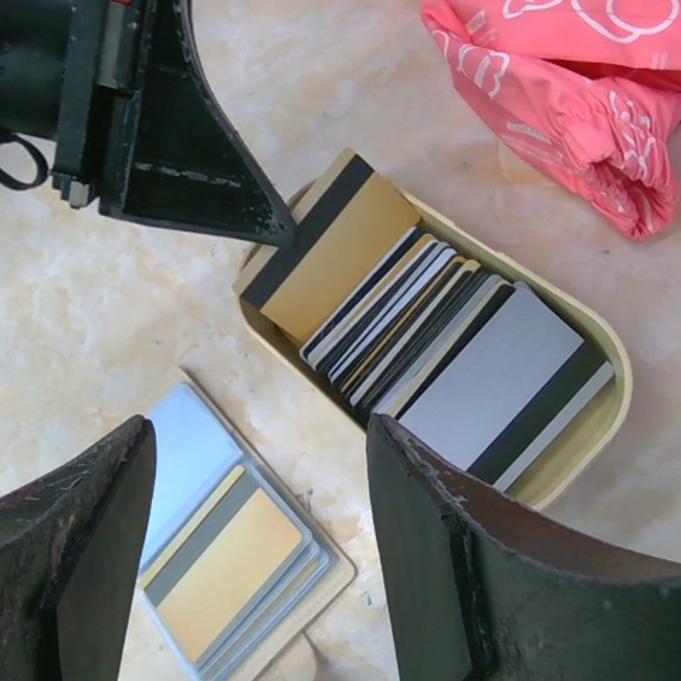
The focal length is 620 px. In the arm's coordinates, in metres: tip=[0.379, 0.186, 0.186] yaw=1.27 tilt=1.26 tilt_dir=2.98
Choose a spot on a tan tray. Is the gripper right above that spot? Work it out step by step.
Tan tray: pixel (588, 433)
Where the gripper would land: (405, 502)
Gap right in the image ≈ 0.082 m
Gap up in the image ≈ 0.021 m
Image right, in the arm's axes = (cos(yaw), sin(yaw)) = (cos(1.27), sin(1.27)) = (0.296, 0.955)
Image up, in the arm's axes = (-sin(yaw), cos(yaw)) = (-0.955, 0.296)
Move = gap right × image right + gap up × image up = 0.082 × (0.296, 0.955) + 0.021 × (-0.955, 0.296) = (0.004, 0.085) m
New position = tip + move = (0.379, 0.186) + (0.004, 0.085) = (0.383, 0.271) m
Distance to move = √(0.004² + 0.085²) = 0.085 m
Lined up (within 0.02 m)? 0.085 ≥ 0.02, so no
